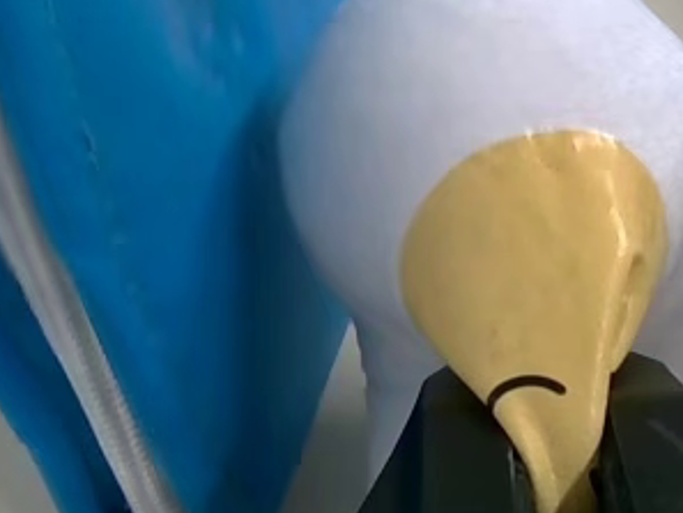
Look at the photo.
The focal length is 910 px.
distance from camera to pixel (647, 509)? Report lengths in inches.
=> 2.4
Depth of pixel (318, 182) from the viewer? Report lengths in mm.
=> 95
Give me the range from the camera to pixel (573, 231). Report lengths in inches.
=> 2.8
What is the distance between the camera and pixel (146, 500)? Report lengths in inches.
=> 4.0
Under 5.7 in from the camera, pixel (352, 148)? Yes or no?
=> yes
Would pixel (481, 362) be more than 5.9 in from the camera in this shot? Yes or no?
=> no
